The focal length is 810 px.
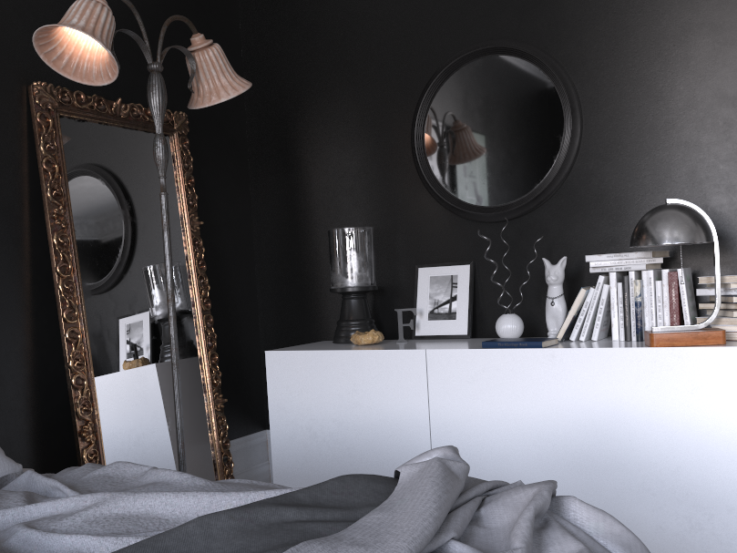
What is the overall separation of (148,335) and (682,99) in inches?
110

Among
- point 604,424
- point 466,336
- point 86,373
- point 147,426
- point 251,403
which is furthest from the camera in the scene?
point 251,403

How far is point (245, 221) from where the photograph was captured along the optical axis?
4.95 metres

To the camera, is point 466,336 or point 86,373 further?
point 466,336

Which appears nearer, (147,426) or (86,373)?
(86,373)

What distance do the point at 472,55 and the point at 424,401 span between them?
1.81 metres

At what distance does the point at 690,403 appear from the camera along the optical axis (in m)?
3.14

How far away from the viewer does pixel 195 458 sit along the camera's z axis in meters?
4.17

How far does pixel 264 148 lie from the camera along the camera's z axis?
4.95 m

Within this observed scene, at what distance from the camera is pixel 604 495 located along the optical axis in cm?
332

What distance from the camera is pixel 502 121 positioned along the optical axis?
164 inches

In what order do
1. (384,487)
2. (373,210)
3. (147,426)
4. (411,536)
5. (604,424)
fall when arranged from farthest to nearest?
(373,210) → (147,426) → (604,424) → (384,487) → (411,536)

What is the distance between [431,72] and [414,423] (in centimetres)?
189

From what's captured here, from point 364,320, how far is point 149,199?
50.6 inches

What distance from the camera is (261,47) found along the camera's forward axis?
4.94 meters

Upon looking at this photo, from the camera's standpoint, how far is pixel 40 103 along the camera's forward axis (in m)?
3.64

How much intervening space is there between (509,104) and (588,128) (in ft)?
1.39

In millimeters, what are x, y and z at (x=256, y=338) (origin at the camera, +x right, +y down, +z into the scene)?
(-691, 383, 4973)

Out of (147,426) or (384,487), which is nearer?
(384,487)

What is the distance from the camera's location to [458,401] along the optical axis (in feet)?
11.9

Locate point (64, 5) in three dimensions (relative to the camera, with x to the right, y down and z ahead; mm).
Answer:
(-1431, -1274, 3863)

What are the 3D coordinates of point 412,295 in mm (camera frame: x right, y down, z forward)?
(242, 107, 4472)

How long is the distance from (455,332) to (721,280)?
1.38 meters
